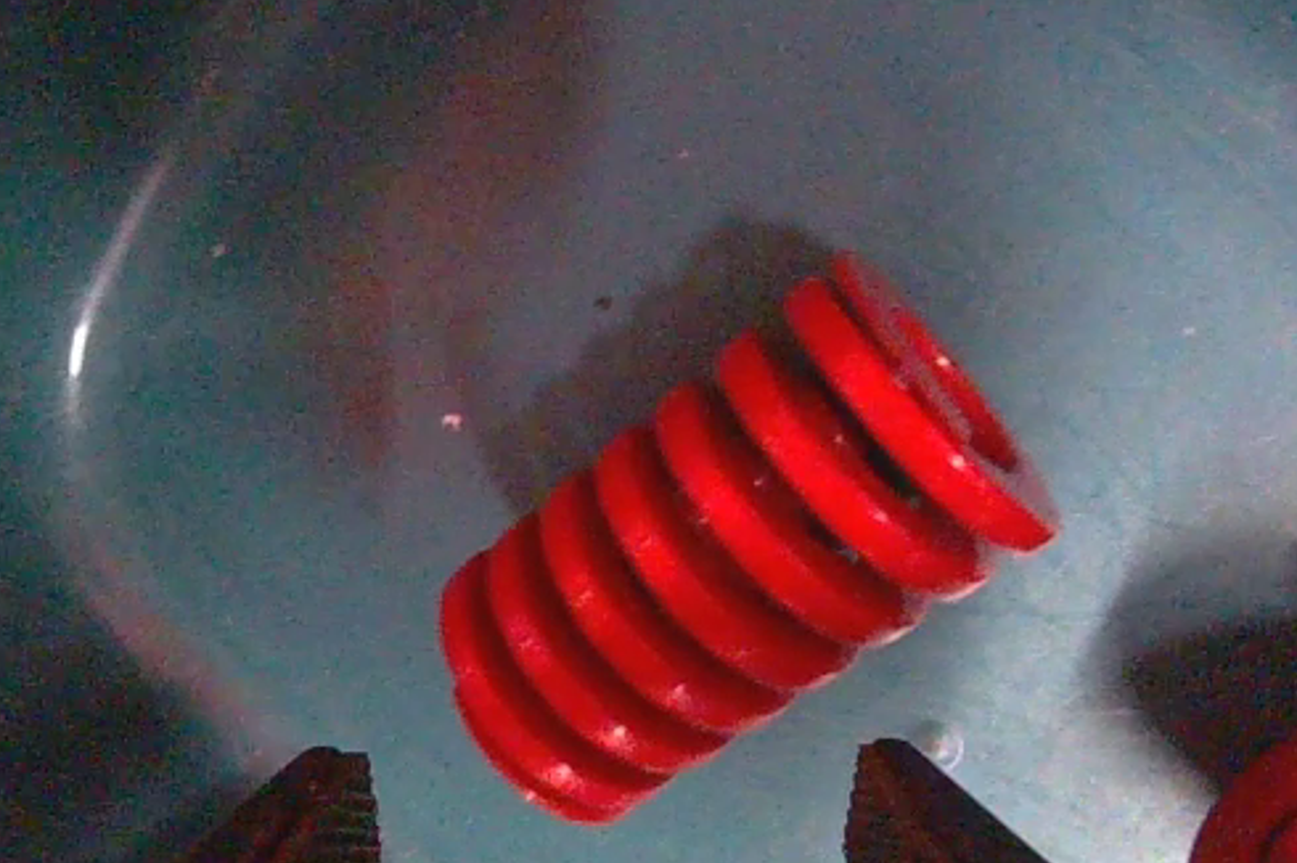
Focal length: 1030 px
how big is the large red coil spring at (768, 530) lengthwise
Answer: It's 56 millimeters long.
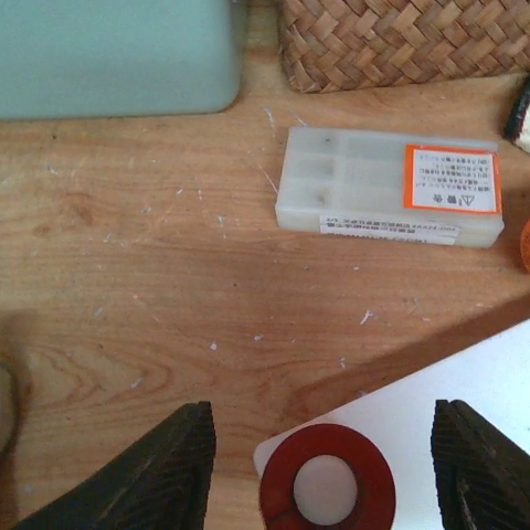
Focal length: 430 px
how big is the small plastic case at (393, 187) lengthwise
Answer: It's 95 millimeters long.
